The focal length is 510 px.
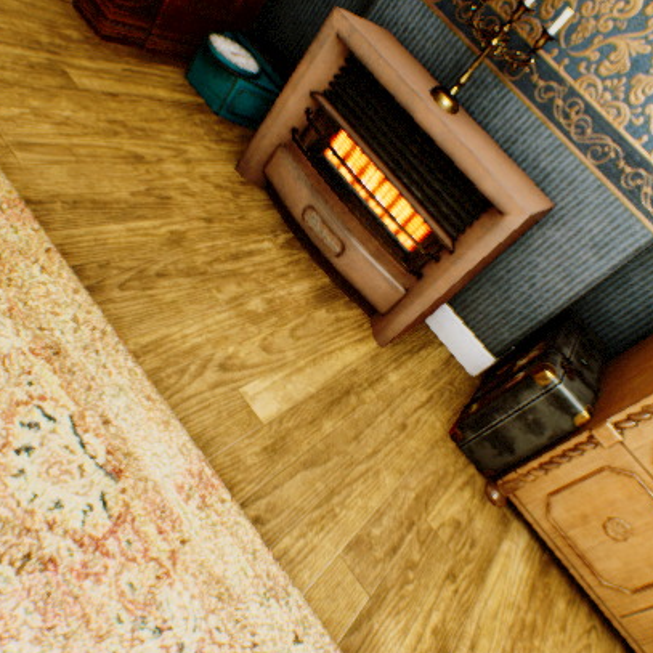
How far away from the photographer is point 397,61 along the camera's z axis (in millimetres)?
2197

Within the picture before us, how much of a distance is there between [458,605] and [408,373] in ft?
3.29

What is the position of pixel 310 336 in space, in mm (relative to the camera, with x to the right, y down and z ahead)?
(-65, 39, 2183)

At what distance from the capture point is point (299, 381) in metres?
1.98

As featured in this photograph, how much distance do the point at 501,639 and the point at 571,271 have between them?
1.56m

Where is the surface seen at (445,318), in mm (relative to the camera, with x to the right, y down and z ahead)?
(652, -46, 2787)

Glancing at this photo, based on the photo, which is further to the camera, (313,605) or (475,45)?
(475,45)

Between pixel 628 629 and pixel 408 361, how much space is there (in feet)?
4.59

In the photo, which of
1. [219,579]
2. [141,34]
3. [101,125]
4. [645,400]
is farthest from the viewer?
[141,34]

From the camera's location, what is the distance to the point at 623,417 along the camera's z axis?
1.87 m

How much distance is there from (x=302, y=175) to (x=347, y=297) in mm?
627

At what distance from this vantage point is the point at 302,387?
1.97m

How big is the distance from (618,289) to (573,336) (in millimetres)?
443

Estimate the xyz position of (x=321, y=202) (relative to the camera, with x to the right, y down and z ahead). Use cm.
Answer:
(-2, -58, 240)

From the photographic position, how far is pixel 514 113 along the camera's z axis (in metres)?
2.34

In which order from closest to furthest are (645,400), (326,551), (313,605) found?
(313,605), (326,551), (645,400)

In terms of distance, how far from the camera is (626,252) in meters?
2.24

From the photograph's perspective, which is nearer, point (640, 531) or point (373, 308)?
point (640, 531)

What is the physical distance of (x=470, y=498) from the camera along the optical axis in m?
2.16

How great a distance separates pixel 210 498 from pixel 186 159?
1658mm

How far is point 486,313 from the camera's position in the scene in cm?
266

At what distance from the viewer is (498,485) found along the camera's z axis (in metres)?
2.22

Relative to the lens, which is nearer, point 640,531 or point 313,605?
point 313,605
